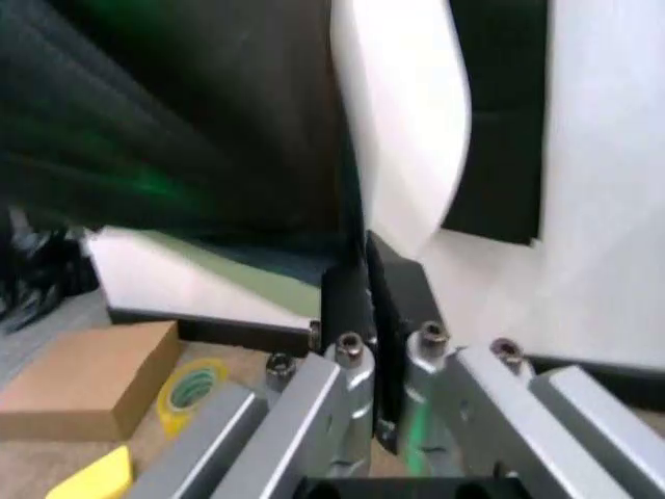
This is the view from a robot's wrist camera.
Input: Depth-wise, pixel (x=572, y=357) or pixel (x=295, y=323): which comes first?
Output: pixel (x=572, y=357)
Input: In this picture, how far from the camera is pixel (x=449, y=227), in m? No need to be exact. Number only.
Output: 0.44
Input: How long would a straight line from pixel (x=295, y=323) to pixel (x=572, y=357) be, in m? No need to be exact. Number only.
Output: 0.44
